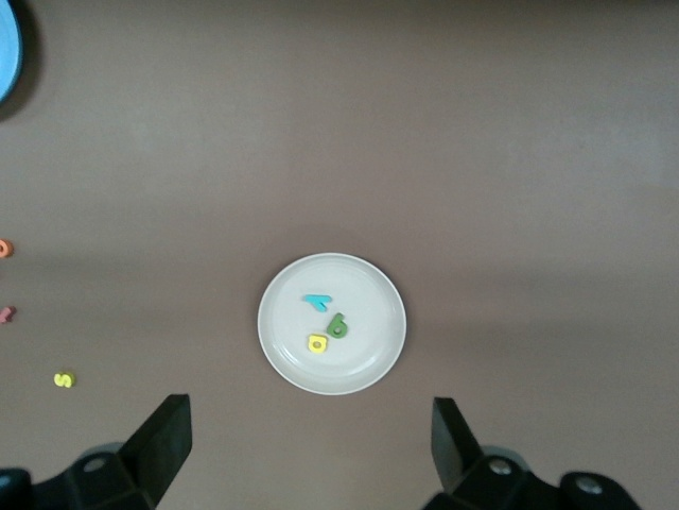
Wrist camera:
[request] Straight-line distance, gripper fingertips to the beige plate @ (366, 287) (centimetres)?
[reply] 39.5 cm
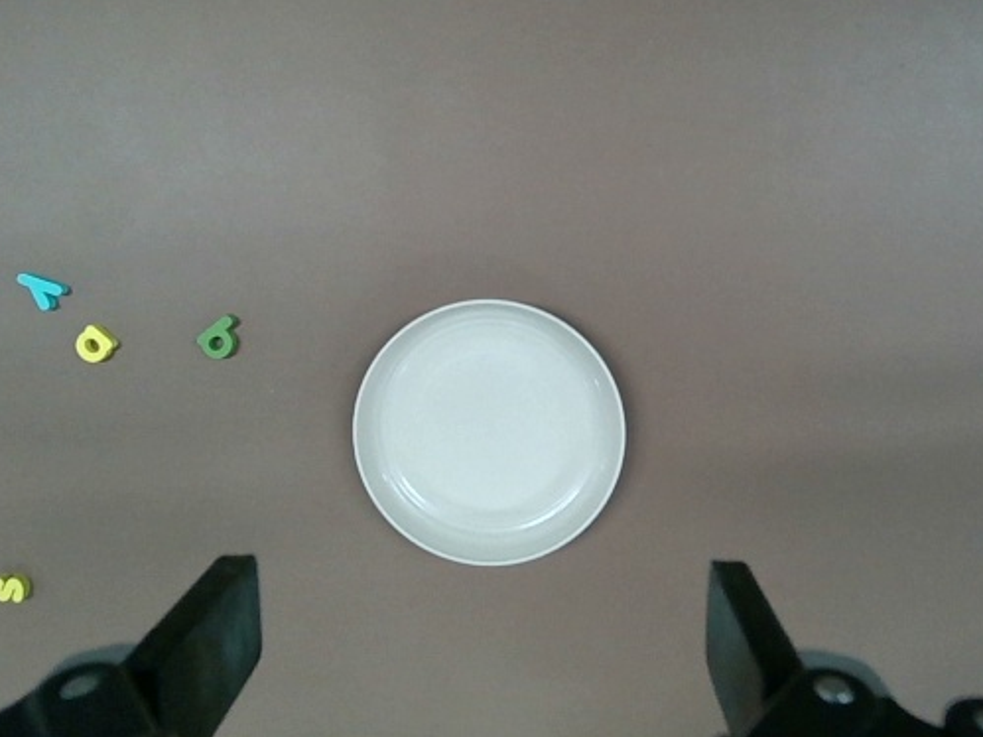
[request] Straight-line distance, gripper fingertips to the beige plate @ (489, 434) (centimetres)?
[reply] 41.3 cm
